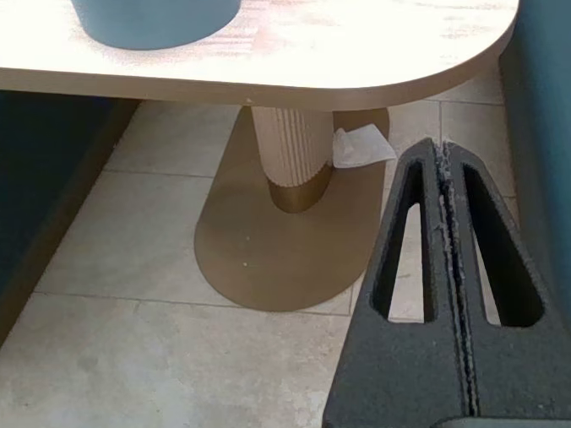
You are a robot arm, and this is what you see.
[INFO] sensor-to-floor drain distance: no floor drain in view
[INFO] pixel (84, 178) depth: 1.266 metres
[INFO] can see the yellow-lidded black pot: no
